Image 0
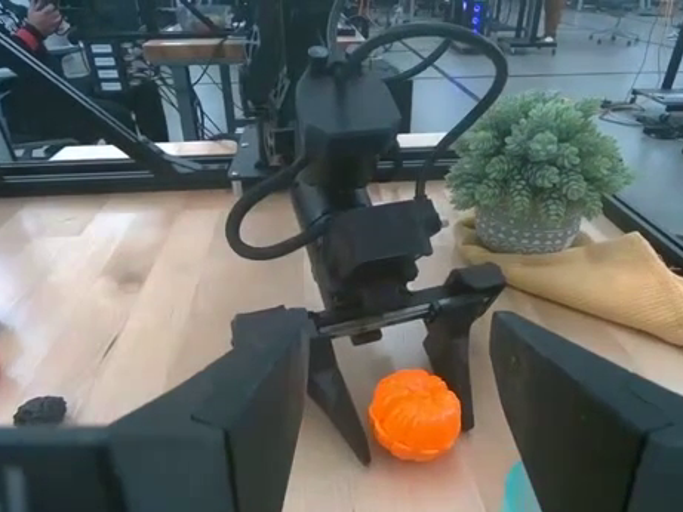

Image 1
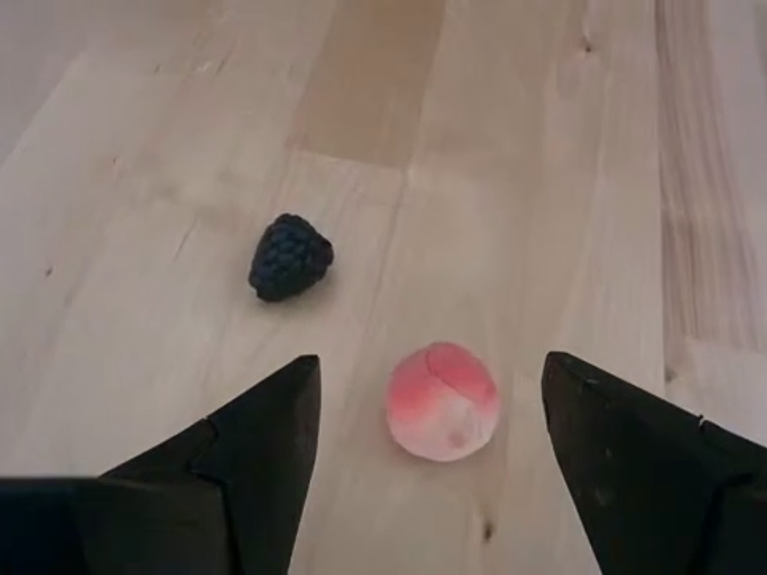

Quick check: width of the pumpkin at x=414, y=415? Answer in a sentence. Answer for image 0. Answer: To grasp the pumpkin at x=414, y=415, the gripper must open about 5.2 cm.
